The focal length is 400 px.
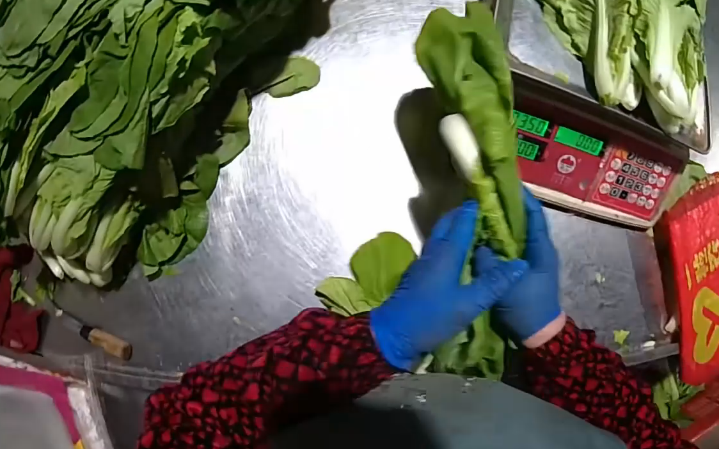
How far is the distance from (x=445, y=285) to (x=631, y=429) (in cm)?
23.4

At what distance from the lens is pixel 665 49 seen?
30.1cm

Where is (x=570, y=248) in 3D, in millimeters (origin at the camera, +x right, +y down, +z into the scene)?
(272, 31, 457)

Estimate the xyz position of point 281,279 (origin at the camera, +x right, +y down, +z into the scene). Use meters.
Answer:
(-0.094, 0.064, 0.462)

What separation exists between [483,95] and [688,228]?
41.0 cm

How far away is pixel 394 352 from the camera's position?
0.867 ft

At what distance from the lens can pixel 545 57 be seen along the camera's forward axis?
374mm

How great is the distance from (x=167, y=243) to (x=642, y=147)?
60.6cm

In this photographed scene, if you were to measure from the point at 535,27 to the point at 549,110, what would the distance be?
0.101m

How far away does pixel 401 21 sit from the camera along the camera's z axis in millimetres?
487

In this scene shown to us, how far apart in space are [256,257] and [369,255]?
13.9 cm

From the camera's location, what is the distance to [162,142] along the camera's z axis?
380 mm

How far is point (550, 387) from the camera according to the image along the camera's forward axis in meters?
0.309

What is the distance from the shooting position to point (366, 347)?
0.884 feet

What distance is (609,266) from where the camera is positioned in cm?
45.3

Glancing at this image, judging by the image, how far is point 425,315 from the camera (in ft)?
0.871

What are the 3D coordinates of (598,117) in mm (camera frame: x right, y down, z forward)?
(273, -127, 384)
